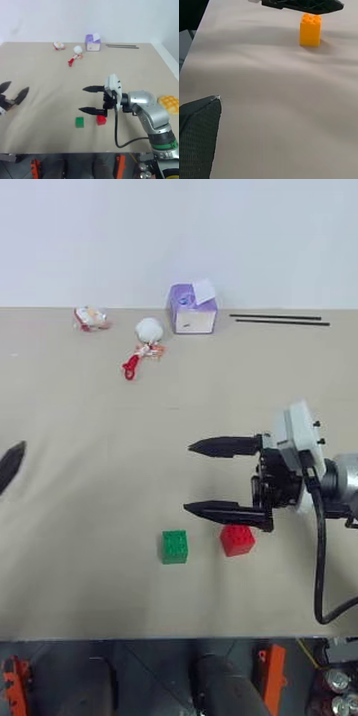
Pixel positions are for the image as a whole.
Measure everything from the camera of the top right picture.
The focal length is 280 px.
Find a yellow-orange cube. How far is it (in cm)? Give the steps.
Location: (311, 28)
Opposite edges: (299, 29), (321, 31)
Apparent span = √((321 - 299)² + (31 - 29)²) = 22 px
True span ≈ 3.1 cm
Depth = focal length · true span / apparent span = 280 · 3.1 / 22 = 39.5 cm
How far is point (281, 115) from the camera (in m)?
0.290
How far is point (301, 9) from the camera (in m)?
0.332
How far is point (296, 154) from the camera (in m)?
0.249
